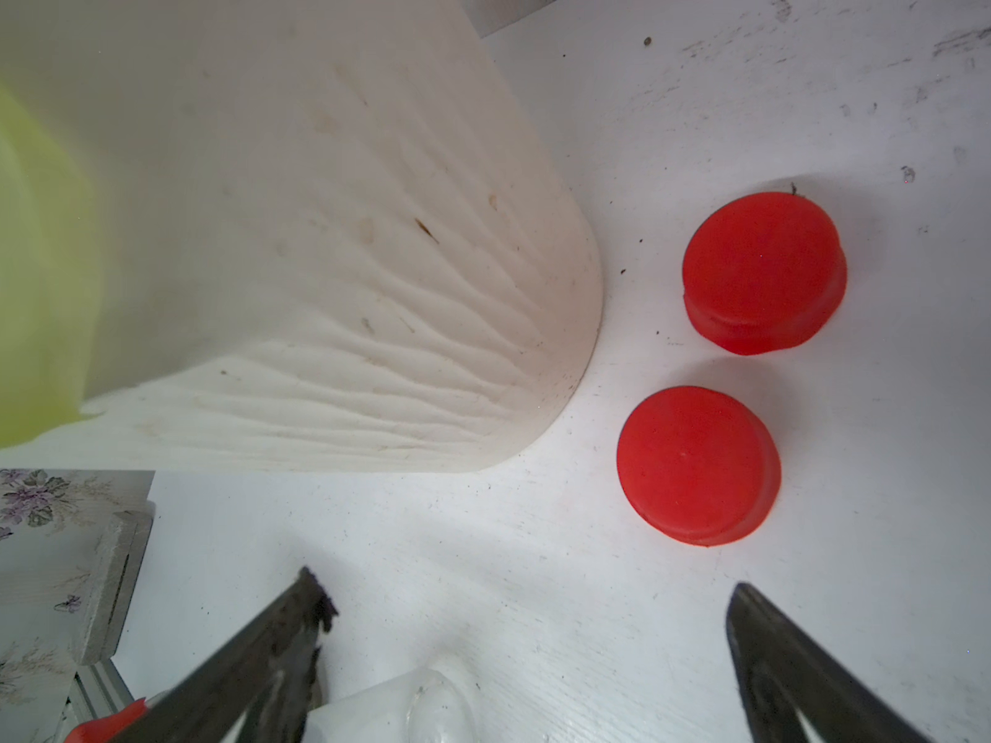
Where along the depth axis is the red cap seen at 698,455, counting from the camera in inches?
7.3
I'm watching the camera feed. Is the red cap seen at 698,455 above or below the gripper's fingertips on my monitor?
above
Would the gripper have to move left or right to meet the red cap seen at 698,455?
right
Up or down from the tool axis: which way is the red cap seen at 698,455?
down
